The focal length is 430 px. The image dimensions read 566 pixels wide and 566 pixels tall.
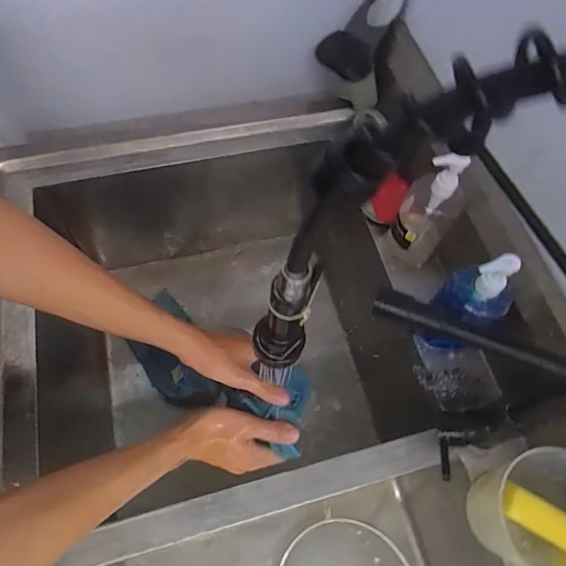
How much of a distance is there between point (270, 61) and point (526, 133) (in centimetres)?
51.0

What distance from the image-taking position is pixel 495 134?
0.433m

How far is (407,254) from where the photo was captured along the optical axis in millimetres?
666

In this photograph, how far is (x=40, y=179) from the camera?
69.1 centimetres

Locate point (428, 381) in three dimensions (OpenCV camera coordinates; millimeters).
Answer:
(186, 127, 555)

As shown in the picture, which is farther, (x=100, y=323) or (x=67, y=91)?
(x=67, y=91)

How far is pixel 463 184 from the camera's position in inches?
20.80

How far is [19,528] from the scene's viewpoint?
1.078 ft

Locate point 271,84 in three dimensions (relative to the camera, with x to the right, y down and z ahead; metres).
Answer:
(-0.022, -0.368, 0.801)

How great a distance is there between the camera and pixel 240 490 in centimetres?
50.6

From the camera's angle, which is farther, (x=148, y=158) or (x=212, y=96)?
(x=212, y=96)

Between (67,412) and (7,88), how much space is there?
0.603 meters

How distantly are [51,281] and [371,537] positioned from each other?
2.136 feet

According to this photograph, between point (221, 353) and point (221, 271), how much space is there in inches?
18.45

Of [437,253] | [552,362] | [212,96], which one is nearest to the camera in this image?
[552,362]

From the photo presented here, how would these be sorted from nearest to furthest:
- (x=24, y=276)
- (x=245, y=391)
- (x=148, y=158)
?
(x=24, y=276) → (x=245, y=391) → (x=148, y=158)

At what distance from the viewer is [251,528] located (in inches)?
29.07

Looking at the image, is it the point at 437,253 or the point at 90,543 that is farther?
the point at 437,253

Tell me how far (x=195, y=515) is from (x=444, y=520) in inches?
20.84

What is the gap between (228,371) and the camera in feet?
1.622

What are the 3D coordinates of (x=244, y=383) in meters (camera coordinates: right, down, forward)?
(-0.045, 0.116, 0.499)

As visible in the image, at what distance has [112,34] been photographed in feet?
2.261

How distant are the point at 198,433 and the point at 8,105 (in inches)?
25.03
